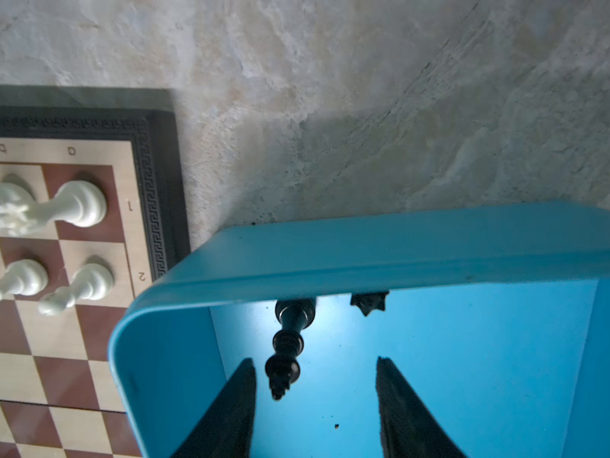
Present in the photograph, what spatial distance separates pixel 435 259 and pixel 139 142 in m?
0.114

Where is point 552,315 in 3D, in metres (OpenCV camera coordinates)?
(0.116, 0.038, 0.117)

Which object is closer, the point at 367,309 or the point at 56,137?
the point at 367,309

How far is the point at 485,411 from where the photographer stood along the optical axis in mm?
136

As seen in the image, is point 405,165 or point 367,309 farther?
point 405,165

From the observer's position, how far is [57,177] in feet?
0.370

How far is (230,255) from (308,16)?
8.9 cm

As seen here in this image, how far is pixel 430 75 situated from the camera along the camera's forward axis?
0.322 feet

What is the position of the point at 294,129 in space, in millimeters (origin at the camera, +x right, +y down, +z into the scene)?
(-4, -40, 110)

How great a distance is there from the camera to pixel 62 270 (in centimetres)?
12.5

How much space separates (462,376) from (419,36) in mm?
150

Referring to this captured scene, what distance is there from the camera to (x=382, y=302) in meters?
0.083

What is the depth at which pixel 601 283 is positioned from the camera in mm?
109

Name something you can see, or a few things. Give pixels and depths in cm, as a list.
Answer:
- blue tray (413, 254): 7.0 cm

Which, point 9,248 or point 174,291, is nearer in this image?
point 174,291

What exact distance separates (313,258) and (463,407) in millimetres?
131

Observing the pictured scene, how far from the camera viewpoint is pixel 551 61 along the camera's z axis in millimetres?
92

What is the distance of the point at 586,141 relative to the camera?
0.321 ft
